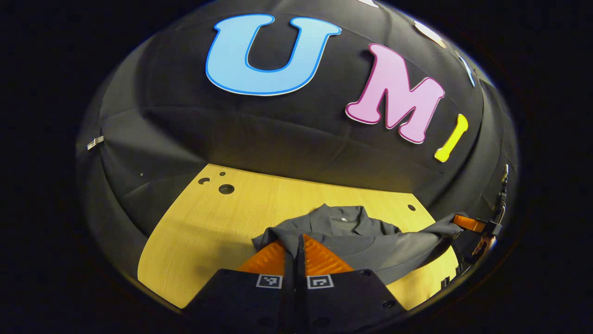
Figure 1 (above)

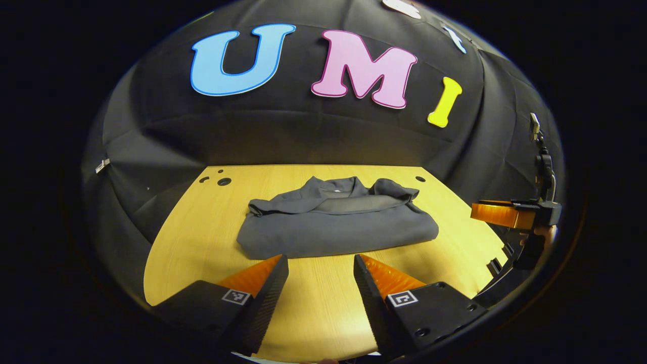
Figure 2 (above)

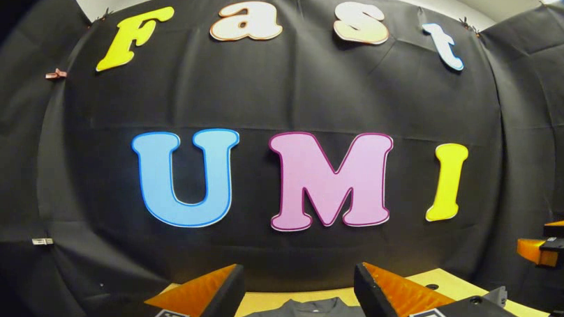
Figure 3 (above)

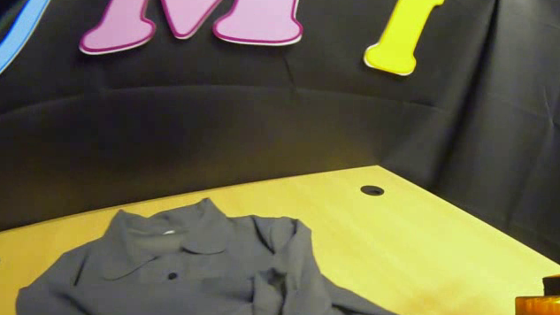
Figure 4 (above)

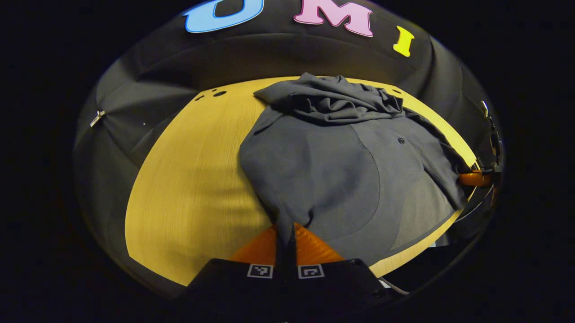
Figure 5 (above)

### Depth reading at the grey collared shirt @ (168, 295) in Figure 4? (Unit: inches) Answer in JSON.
{"result_in": 10.6}

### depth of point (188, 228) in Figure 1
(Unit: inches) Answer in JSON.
{"result_in": 11.1}

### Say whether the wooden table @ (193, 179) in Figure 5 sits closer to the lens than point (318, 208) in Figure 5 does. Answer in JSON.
{"result": false}

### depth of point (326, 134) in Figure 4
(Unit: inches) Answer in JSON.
{"result_in": 23.8}

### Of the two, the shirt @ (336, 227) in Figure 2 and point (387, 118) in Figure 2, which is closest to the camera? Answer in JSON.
{"result": "shirt @ (336, 227) in Figure 2"}

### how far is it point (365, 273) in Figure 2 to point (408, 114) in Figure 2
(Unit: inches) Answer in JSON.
{"result_in": 25.5}

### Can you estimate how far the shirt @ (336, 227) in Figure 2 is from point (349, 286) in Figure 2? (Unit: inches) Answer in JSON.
{"result_in": 5.9}

